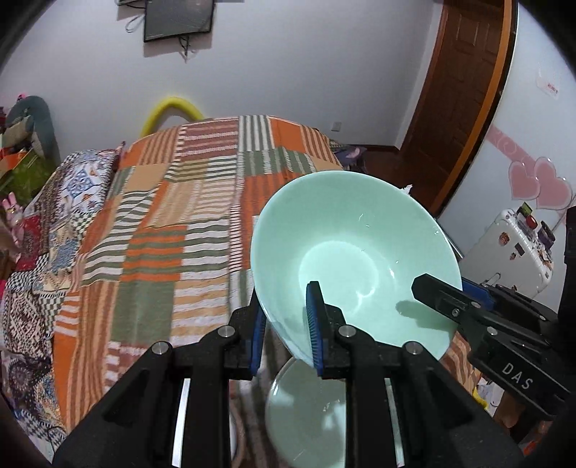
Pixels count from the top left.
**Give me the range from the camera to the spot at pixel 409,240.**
0.157 m

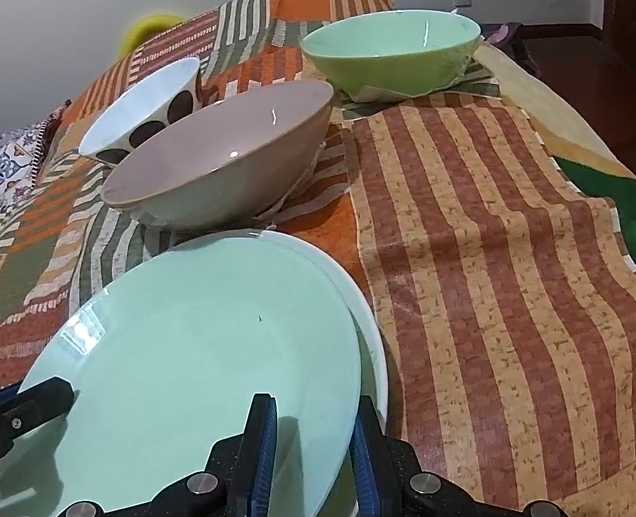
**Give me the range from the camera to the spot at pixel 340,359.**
0.121 m

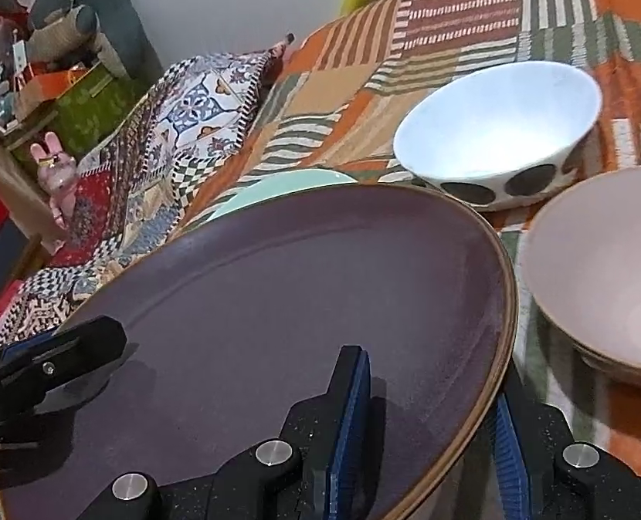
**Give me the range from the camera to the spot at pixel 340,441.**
0.085 m

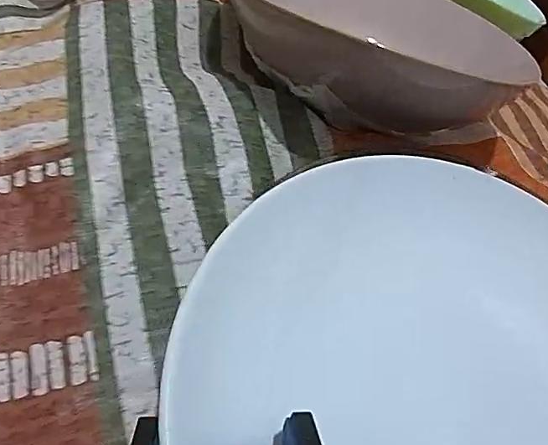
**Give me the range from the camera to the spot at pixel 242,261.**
0.137 m

